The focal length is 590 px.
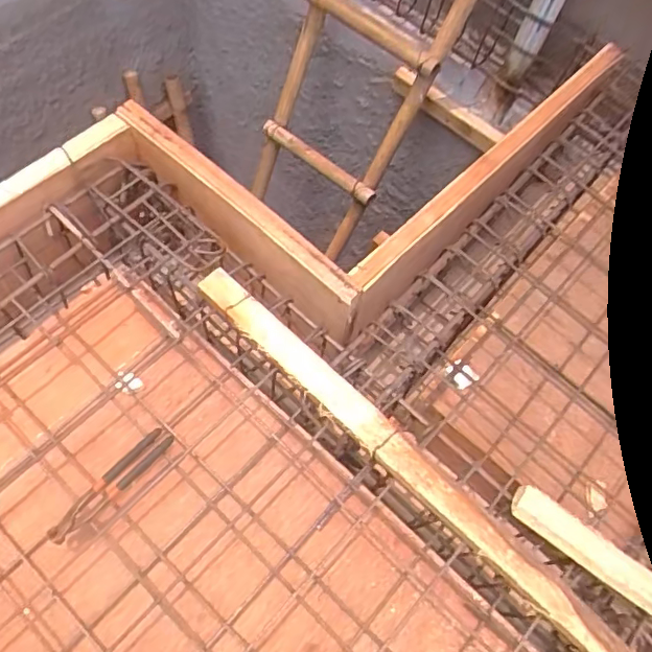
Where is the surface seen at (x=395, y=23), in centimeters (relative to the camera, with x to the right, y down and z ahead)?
(22.7, -98.6, 191.7)

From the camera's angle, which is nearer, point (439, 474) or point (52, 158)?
point (439, 474)

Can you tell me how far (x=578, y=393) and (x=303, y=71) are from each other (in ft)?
5.375

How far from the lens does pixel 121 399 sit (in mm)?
1052

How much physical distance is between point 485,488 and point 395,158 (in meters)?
1.526

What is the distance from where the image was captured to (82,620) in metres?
0.907

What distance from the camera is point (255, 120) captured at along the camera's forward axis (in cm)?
277.0

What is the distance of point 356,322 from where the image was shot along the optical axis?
3.734 ft

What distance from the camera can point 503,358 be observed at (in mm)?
1149

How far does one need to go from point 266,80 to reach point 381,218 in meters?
0.763

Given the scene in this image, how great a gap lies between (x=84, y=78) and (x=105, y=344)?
1616 mm

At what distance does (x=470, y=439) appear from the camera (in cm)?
109.8

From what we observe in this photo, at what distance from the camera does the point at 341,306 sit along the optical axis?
113.6 centimetres

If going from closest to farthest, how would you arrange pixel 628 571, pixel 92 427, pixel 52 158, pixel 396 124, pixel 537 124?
1. pixel 628 571
2. pixel 92 427
3. pixel 52 158
4. pixel 537 124
5. pixel 396 124

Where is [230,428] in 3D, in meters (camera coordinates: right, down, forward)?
(-0.171, 0.184, 1.053)

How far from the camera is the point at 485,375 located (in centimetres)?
113.5

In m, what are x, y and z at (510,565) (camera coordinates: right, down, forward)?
(0.279, 0.362, 0.888)

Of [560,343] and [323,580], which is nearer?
[323,580]

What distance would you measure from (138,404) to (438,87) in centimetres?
145.5

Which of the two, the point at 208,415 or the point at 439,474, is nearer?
the point at 439,474

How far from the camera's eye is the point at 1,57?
1.894 metres

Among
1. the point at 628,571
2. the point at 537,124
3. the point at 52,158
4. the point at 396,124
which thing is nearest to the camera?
the point at 628,571

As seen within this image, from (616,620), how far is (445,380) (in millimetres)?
476
